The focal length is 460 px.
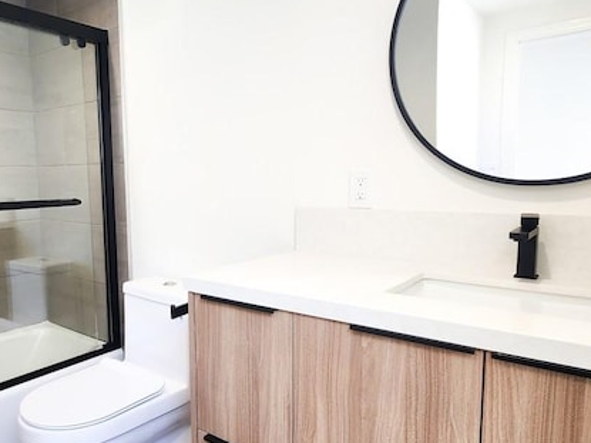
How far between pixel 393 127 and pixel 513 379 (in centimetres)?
86

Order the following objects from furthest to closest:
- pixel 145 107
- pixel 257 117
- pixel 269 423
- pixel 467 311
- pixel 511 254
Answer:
pixel 145 107 → pixel 257 117 → pixel 511 254 → pixel 269 423 → pixel 467 311

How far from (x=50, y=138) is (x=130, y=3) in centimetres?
81

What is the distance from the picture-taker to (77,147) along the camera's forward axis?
88.0 inches

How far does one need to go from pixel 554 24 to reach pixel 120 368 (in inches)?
69.5

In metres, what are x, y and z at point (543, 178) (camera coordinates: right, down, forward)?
(0.63, -0.11, 1.27)

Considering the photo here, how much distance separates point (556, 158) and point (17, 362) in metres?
2.24

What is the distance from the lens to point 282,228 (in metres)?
1.70

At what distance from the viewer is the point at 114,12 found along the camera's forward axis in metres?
2.10

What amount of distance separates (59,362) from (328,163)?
1.56m

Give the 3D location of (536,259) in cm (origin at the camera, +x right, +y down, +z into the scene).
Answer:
(61, 10, 126)

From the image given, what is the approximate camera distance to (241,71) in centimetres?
174

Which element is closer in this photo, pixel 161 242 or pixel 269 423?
pixel 269 423

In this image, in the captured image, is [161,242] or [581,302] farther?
[161,242]

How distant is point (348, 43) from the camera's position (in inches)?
59.7

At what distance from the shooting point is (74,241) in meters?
2.28

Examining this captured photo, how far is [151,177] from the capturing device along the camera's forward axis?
2.08 m

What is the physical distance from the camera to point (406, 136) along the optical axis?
1447mm

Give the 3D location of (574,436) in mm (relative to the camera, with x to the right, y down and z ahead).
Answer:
(435, 339, 782)

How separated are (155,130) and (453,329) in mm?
1615

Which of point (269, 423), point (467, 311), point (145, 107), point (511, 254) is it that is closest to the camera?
point (467, 311)

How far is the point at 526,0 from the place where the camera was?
1.28 meters

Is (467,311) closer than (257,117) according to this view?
Yes
